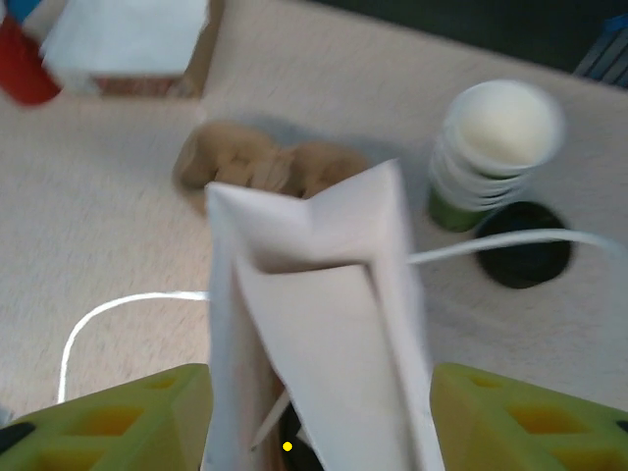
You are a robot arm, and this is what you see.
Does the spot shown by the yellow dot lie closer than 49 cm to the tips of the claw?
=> yes
